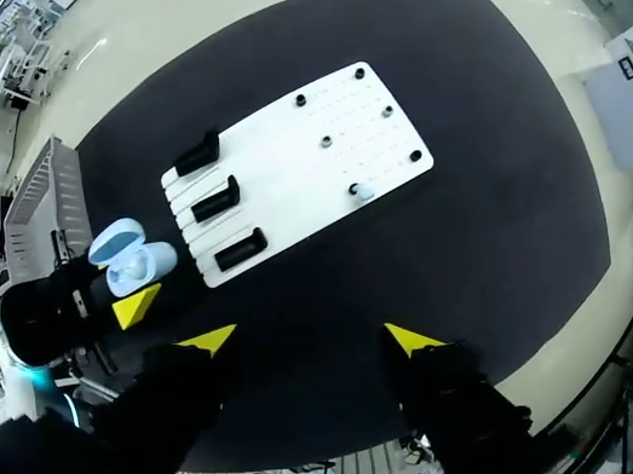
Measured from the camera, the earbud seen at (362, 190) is 23.8 centimeters away.
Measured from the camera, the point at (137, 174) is 28.6 centimeters away.
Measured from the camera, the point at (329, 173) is 26.7 centimeters away.
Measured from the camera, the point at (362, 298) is 26.9 centimeters away.
